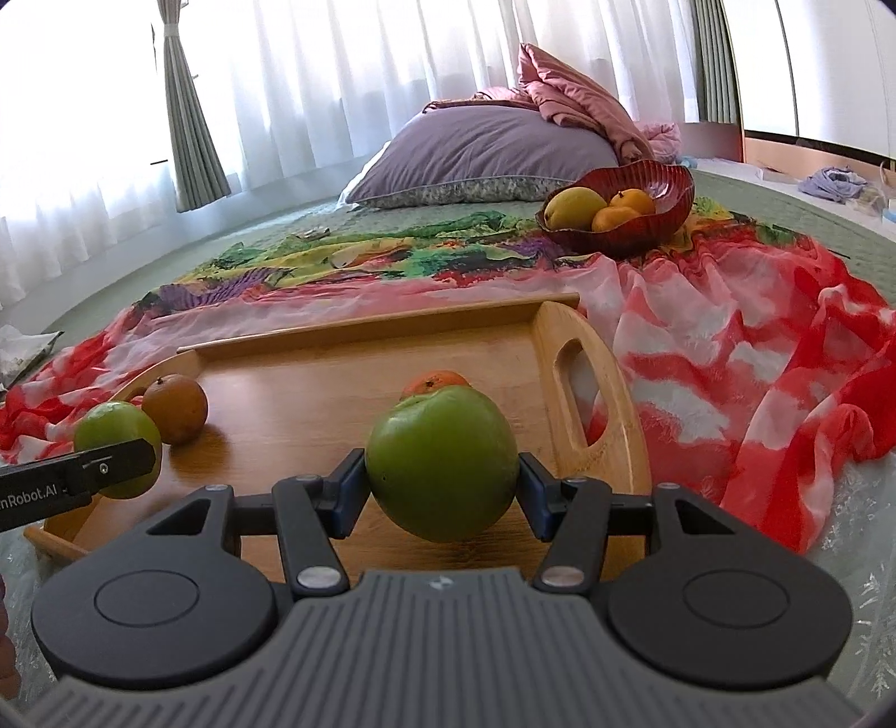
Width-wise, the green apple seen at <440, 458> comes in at 4 centimeters.
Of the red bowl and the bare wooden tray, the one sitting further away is the red bowl.
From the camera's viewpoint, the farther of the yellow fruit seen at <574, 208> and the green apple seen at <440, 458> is the yellow fruit.
